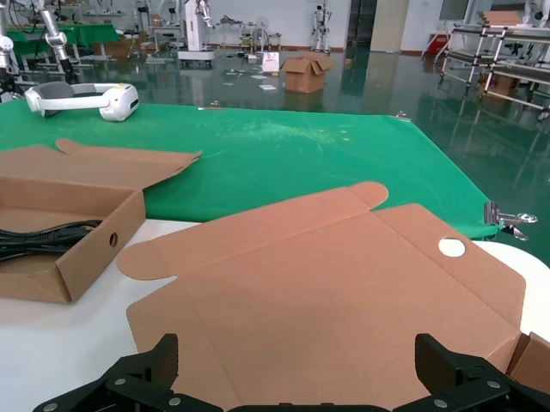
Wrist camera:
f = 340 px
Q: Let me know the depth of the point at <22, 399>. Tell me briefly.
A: Roughly 265 millimeters from the viewpoint.
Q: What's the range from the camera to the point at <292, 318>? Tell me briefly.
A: I'd say 261 millimeters.
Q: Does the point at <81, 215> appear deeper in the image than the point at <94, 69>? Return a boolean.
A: False
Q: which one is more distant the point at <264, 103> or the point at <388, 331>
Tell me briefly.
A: The point at <264, 103> is farther.
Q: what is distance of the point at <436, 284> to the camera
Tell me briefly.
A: Around 294 millimeters.
